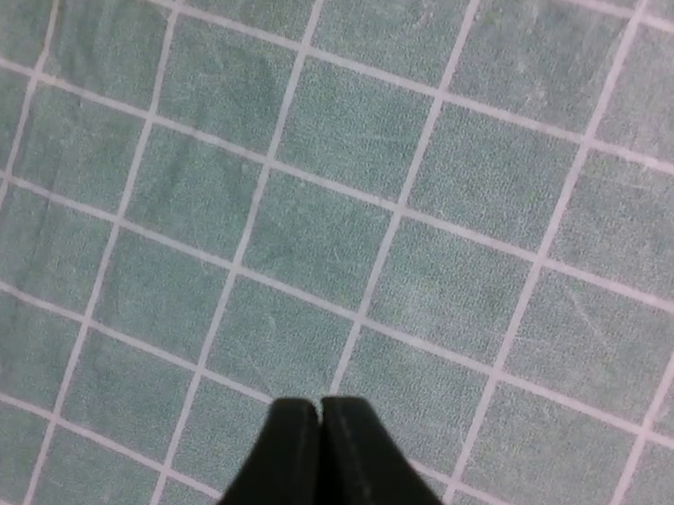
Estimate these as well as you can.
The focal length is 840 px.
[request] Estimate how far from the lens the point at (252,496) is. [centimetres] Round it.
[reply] Approximately 9 cm
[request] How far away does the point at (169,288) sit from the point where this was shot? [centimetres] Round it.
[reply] Approximately 30 cm
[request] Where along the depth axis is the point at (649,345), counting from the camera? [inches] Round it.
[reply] Approximately 11 in
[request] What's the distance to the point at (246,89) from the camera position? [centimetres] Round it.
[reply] Approximately 29 cm
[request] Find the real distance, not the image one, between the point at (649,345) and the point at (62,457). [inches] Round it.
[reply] Approximately 8 in
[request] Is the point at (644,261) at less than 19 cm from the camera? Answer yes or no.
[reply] No
